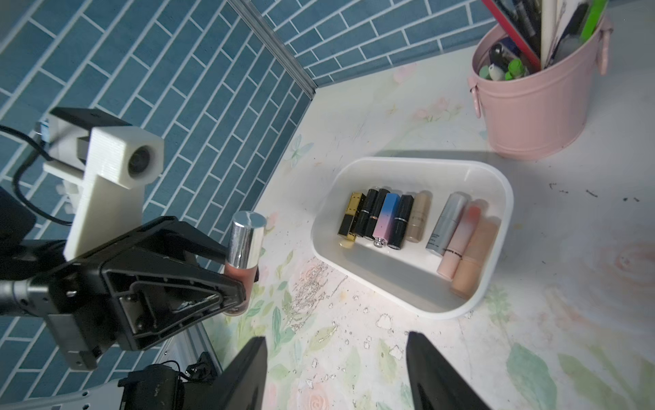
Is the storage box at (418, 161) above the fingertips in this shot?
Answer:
yes
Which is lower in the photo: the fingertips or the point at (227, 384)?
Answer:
the point at (227, 384)
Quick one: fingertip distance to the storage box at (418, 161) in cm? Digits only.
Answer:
26.1
